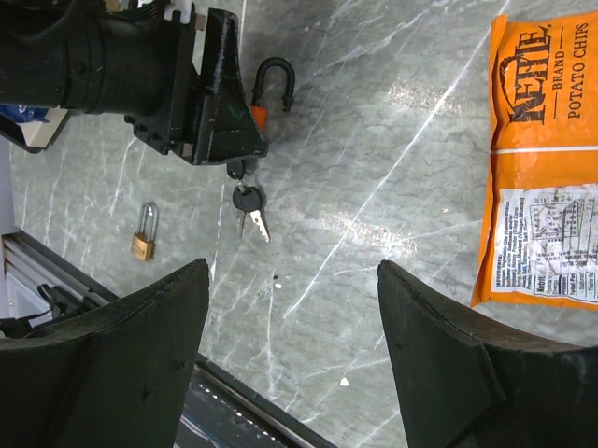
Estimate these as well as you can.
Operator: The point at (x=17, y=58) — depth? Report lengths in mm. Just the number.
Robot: 174
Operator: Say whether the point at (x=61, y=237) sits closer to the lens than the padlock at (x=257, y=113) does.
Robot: No.
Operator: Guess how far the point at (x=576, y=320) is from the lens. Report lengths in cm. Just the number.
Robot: 23.0
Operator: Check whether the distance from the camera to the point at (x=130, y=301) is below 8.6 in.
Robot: Yes.
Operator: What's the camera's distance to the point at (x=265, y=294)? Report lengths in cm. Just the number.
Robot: 36.7
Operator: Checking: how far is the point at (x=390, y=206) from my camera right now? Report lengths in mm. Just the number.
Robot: 283
